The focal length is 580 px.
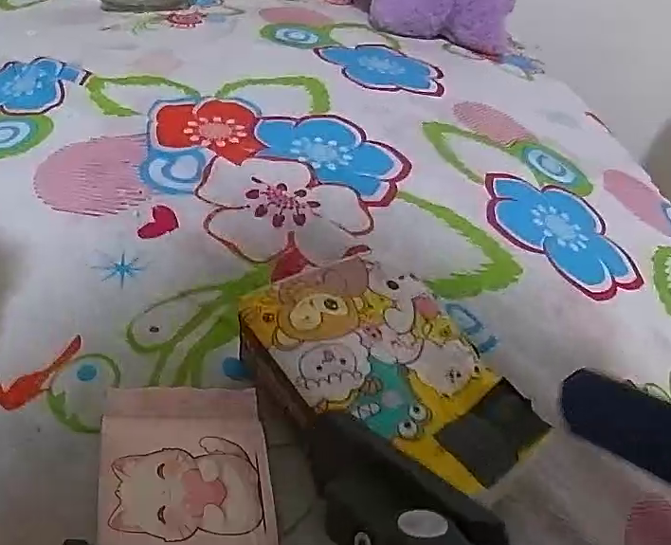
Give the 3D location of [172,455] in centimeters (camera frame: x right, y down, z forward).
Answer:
(-3.7, 4.1, 12.4)

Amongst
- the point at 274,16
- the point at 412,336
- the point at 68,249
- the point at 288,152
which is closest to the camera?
the point at 412,336

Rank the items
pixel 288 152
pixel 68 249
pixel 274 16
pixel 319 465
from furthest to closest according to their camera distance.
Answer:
pixel 274 16
pixel 288 152
pixel 68 249
pixel 319 465

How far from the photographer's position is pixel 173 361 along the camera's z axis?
0.156 metres

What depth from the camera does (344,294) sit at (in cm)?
15.6

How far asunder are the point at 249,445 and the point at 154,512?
1.14 inches

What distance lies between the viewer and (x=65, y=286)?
17.0 centimetres

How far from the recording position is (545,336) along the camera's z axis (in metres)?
0.198

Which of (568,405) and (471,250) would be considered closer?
(568,405)

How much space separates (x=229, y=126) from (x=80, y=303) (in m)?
0.131

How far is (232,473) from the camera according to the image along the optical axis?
0.124 meters

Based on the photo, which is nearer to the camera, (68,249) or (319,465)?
(319,465)

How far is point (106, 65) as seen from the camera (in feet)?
1.025

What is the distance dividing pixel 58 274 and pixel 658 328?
23.4 cm

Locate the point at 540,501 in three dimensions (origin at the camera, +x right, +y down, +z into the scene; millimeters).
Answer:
(60, 59, 147)

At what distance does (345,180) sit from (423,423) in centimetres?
13.8

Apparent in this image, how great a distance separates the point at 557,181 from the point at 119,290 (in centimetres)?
23.2

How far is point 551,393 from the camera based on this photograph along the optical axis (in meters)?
0.178

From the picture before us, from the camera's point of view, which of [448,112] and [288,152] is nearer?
[288,152]

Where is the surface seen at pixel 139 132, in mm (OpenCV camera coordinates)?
(-85, -67, 252)

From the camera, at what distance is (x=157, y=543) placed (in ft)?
0.347

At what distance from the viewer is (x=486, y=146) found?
0.306 metres

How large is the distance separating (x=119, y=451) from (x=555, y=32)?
0.659m
